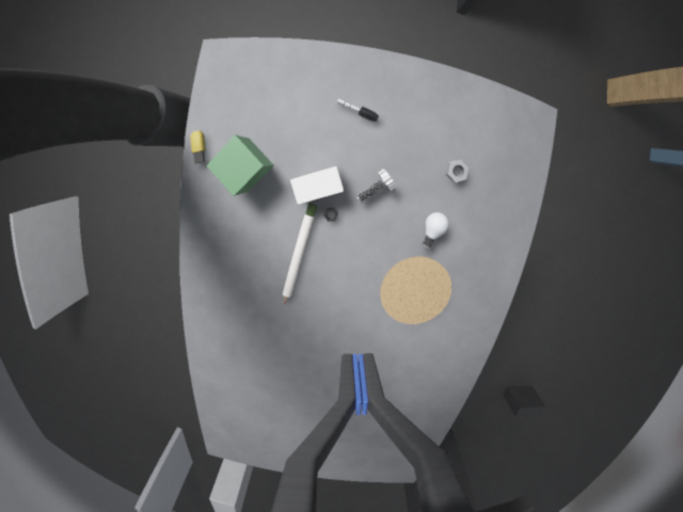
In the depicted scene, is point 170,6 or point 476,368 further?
point 170,6

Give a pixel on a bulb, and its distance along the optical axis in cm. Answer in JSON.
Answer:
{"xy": [434, 228], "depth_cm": 34.7}

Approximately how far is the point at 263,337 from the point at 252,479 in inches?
97.57

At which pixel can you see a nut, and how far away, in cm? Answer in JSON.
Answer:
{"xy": [331, 219], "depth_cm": 36.6}

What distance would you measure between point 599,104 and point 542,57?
1.476ft

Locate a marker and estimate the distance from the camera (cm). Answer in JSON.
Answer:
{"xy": [299, 251], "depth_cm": 37.6}

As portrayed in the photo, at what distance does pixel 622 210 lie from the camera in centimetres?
119.4

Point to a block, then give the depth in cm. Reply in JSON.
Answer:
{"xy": [317, 185], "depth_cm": 32.8}

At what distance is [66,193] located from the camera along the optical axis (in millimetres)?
1236

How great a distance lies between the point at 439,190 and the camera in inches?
14.15

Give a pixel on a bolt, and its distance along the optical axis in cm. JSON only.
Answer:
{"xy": [378, 186], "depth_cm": 34.3}

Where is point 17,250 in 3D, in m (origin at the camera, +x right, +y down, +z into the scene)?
(-1.622, -0.029, 0.821)

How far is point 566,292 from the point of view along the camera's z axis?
136.1cm

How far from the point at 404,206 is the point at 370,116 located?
12.1cm

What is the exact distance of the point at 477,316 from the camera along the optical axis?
16.33 inches

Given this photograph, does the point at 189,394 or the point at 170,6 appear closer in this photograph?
the point at 170,6

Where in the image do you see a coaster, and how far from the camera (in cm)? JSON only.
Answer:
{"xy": [415, 290], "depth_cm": 39.8}

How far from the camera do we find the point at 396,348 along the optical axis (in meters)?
0.433

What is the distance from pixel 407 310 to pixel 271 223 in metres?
0.224

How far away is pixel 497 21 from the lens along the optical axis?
0.945 meters

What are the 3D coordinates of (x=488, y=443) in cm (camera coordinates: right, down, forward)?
(114.2, 145.8, 176.5)

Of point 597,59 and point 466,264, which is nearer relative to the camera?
point 466,264

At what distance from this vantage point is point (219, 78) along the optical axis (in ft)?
1.041
